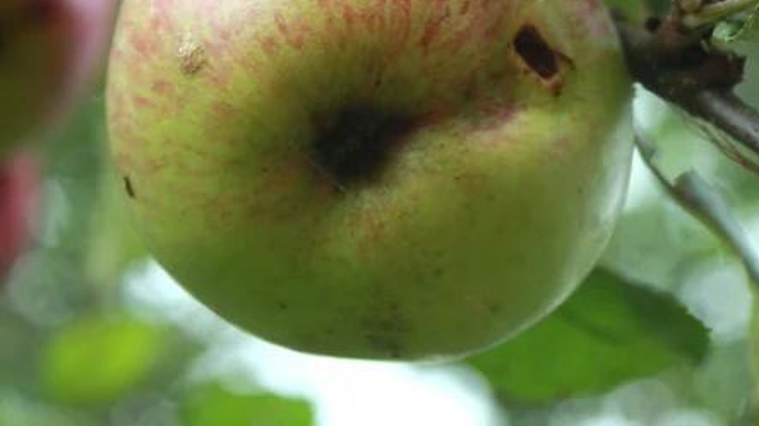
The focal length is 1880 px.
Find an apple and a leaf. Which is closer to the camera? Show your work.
Apple: at (370, 106), depth ≈ 23.4 cm
Leaf: at (595, 343), depth ≈ 31.4 cm
Compare the depths: 23.4 < 31.4
Answer: apple
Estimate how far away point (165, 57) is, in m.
0.229
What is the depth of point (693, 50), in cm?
24.2
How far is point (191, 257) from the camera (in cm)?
23.2
